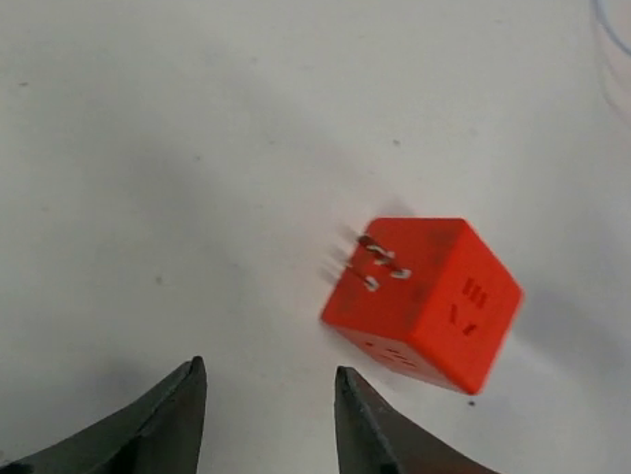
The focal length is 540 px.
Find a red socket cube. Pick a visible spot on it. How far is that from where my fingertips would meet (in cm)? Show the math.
Where the fingertips would meet: at (269, 375), depth ≈ 14.9 cm
Red socket cube: at (425, 300), depth ≈ 21.6 cm
Forward = object depth - fingertip depth = 21.6 - 14.9 = 6.7 cm
Right of the fingertips ≈ 6.0 cm
Down from the fingertips ≈ -2.2 cm
Distance = sqrt(forward^2 + right^2 + down^2) = sqrt(6.7^2 + 6.0^2 + (-2.2)^2) = 9.3 cm
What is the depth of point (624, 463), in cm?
49.8
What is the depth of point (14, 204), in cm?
17.6
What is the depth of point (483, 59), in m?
0.301
